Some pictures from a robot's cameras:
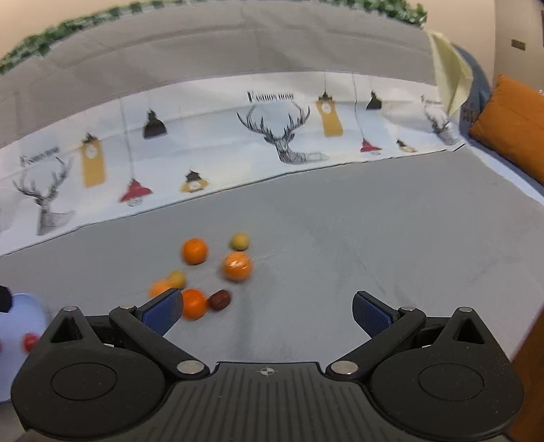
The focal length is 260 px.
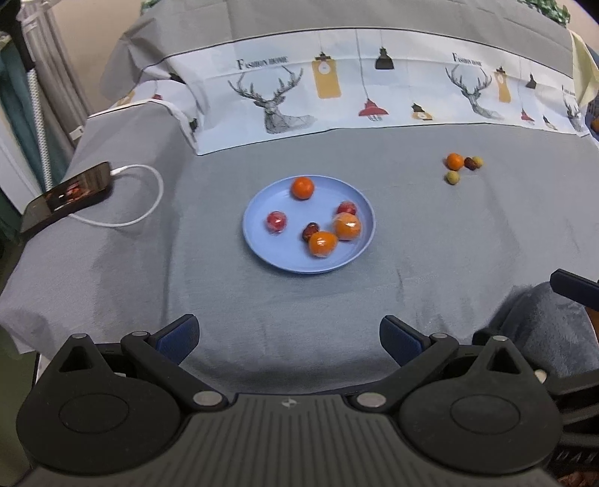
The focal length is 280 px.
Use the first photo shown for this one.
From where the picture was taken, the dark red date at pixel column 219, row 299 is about 29.0 centimeters away.
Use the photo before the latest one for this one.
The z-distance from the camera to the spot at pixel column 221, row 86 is 54.6 centimeters.
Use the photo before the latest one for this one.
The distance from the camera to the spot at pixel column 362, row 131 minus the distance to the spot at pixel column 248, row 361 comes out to 44.7 centimeters.
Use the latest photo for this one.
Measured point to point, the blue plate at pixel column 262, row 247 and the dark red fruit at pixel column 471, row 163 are 46.0 centimeters apart.
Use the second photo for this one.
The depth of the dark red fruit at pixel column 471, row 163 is 47.6 centimeters.
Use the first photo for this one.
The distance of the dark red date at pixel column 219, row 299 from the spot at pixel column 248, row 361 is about 8.3 centimeters.
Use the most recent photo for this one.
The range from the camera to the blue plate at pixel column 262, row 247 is 40.3 centimeters.
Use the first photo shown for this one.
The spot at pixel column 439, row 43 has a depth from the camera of 66.9 centimeters.
